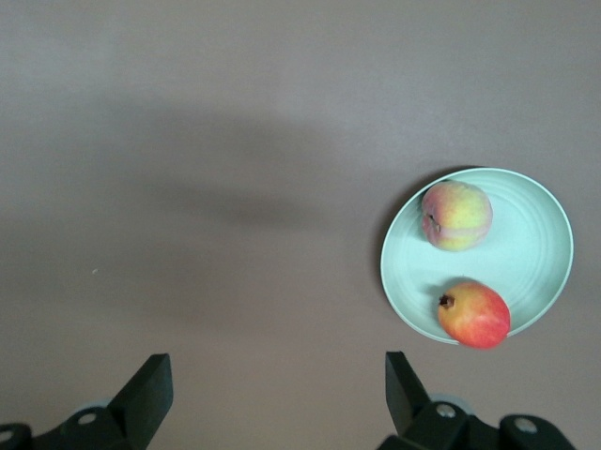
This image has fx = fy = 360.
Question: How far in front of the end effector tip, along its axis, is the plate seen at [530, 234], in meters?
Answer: Around 0.279 m forward.

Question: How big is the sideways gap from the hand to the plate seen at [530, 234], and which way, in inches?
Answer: 11.5 in right to line up with the plate seen at [530, 234].

